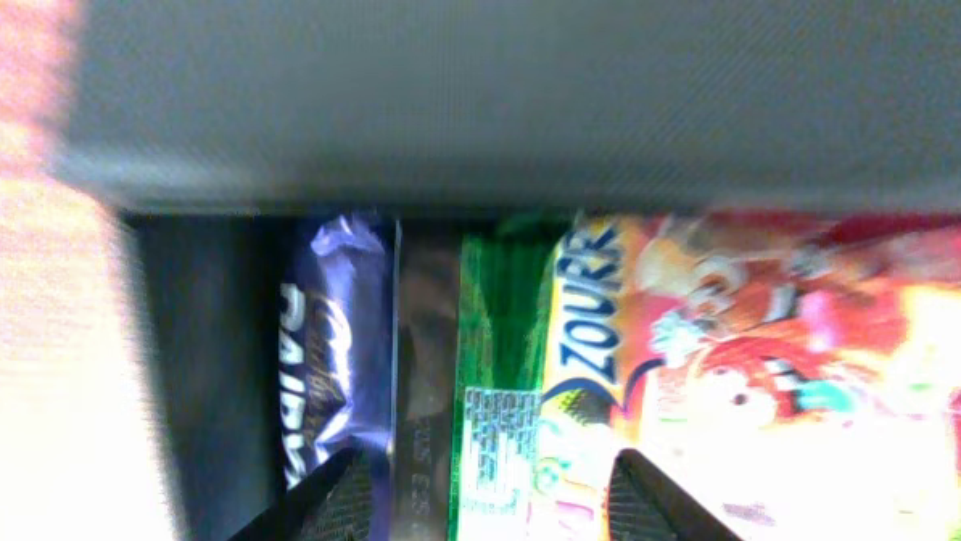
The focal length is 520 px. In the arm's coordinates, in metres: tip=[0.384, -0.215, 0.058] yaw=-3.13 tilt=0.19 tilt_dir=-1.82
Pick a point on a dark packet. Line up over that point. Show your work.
Dark packet: at (422, 401)
Where the gripper would land: (479, 443)
Offset right in the picture ≈ -0.011 m
Offset up in the picture ≈ 0.010 m
Picture right, in the arm's axes = (cos(yaw), sin(yaw)) = (cos(-3.13), sin(-3.13)) = (-1.000, -0.012)
Picture up, in the arm's axes = (-sin(yaw), cos(yaw)) = (0.012, -1.000)
Move = offset right × picture right + offset up × picture up = -0.011 × (-1.000, -0.012) + 0.010 × (0.012, -1.000) = (0.011, -0.010) m
Target = tip + move = (0.384, -0.215) + (0.011, -0.010) = (0.395, -0.225) m
Length of the move = √(0.011² + (-0.010)²) = 0.015 m
Lined up before moving (within 0.02 m)? 0.015 < 0.02, so yes
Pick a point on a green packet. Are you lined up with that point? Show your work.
Green packet: at (506, 401)
Where the gripper would land: (479, 443)
Offset right in the picture ≈ 0.005 m
Offset up in the picture ≈ 0.008 m
Picture right, in the arm's axes = (cos(yaw), sin(yaw)) = (cos(-3.13), sin(-3.13)) = (-1.000, -0.012)
Picture up, in the arm's axes = (-sin(yaw), cos(yaw)) = (0.012, -1.000)
Move = offset right × picture right + offset up × picture up = 0.005 × (-1.000, -0.012) + 0.008 × (0.012, -1.000) = (-0.005, -0.008) m
Target = tip + move = (0.384, -0.215) + (-0.005, -0.008) = (0.379, -0.223) m
Length of the move = √((-0.005)² + (-0.008)²) = 0.009 m
Lined up (within 0.02 m)? 0.009 < 0.02, so yes
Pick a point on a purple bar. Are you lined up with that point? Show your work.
Purple bar: at (329, 355)
Where the gripper would land: (479, 443)
Offset right in the picture ≈ -0.029 m
Offset up in the picture ≈ 0.018 m
Picture right, in the arm's axes = (cos(yaw), sin(yaw)) = (cos(-3.13), sin(-3.13)) = (-1.000, -0.012)
Picture up, in the arm's axes = (-sin(yaw), cos(yaw)) = (0.012, -1.000)
Move = offset right × picture right + offset up × picture up = -0.029 × (-1.000, -0.012) + 0.018 × (0.012, -1.000) = (0.029, -0.018) m
Target = tip + move = (0.384, -0.215) + (0.029, -0.018) = (0.413, -0.233) m
Length of the move = √(0.029² + (-0.018)²) = 0.034 m
Lined up (within 0.02 m)? 0.034 ≥ 0.02, so no
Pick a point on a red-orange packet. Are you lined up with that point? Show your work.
Red-orange packet: at (771, 371)
Where the gripper would land: (479, 443)
Offset right in the picture ≈ 0.057 m
Offset up in the picture ≈ 0.015 m
Picture right, in the arm's axes = (cos(yaw), sin(yaw)) = (cos(-3.13), sin(-3.13)) = (-1.000, -0.012)
Picture up, in the arm's axes = (-sin(yaw), cos(yaw)) = (0.012, -1.000)
Move = offset right × picture right + offset up × picture up = 0.057 × (-1.000, -0.012) + 0.015 × (0.012, -1.000) = (-0.057, -0.016) m
Target = tip + move = (0.384, -0.215) + (-0.057, -0.016) = (0.327, -0.231) m
Length of the move = √((-0.057)² + (-0.016)²) = 0.059 m
Lined up (within 0.02 m)? 0.059 ≥ 0.02, so no
